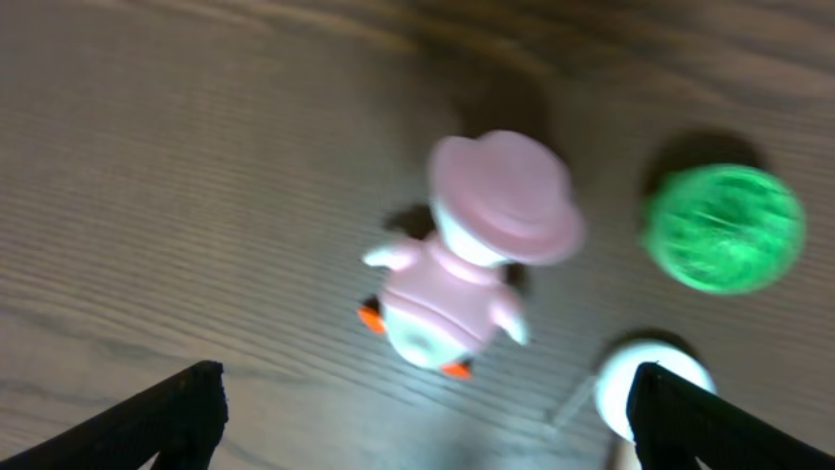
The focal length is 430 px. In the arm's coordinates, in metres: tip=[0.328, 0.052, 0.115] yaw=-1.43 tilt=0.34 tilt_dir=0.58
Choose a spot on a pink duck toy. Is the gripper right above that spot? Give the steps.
Pink duck toy: at (509, 219)
Going straight down, the gripper lands at: (447, 291)
Gap right in the image ~ 0.023 m
Gap up in the image ~ 0.031 m
Image right, in the arm's axes = (cos(yaw), sin(yaw)) = (cos(-1.43), sin(-1.43)) = (0.140, -0.990)
Image up, in the arm's axes = (-sin(yaw), cos(yaw)) = (0.990, 0.140)
Move = gap right * image right + gap up * image up = 0.023 * (0.140, -0.990) + 0.031 * (0.990, 0.140) = (0.034, -0.018) m
Goal = tip + move = (0.328, 0.052) + (0.034, -0.018) = (0.362, 0.034) m
Length of the move = sqrt(0.034**2 + (-0.018)**2) = 0.038 m
Lined up (within 0.02 m)? 0.038 >= 0.02, so no
